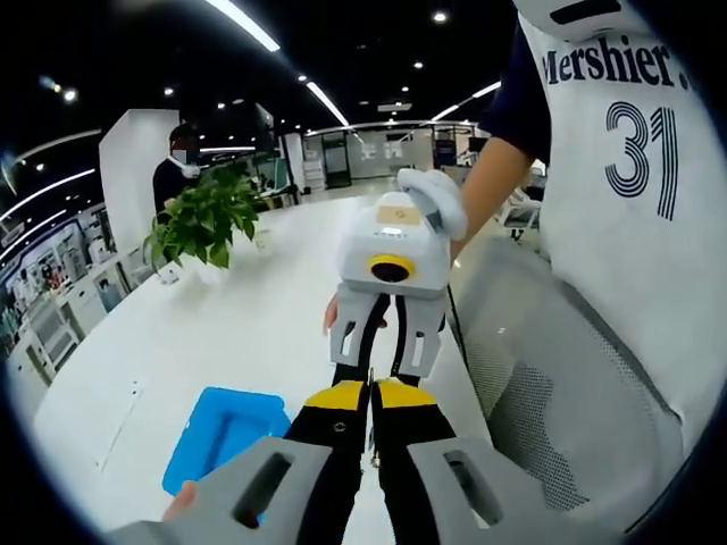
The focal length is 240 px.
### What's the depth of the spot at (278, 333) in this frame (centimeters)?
42.0cm

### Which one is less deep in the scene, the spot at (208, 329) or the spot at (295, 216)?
The spot at (208, 329)

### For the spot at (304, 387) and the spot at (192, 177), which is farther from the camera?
The spot at (192, 177)

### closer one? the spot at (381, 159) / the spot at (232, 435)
The spot at (232, 435)

